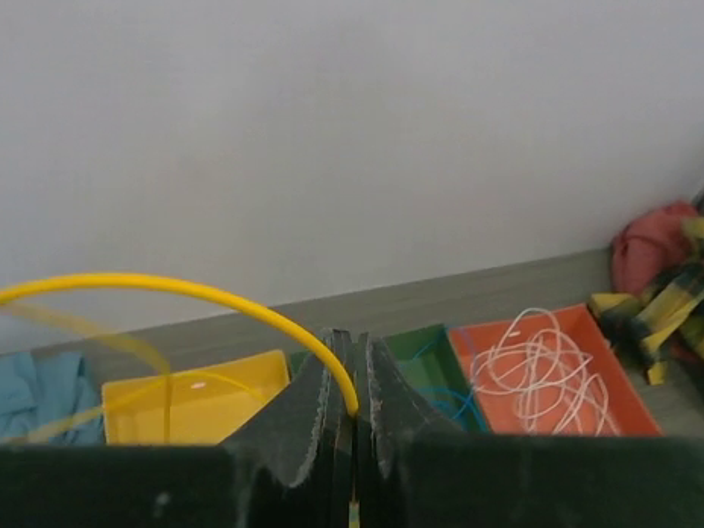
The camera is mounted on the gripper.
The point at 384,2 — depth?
about 19.1 inches
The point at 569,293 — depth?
about 32.1 inches
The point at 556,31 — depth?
about 21.8 inches
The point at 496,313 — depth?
about 30.7 inches
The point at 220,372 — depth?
about 24.9 inches
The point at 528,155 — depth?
about 26.5 inches
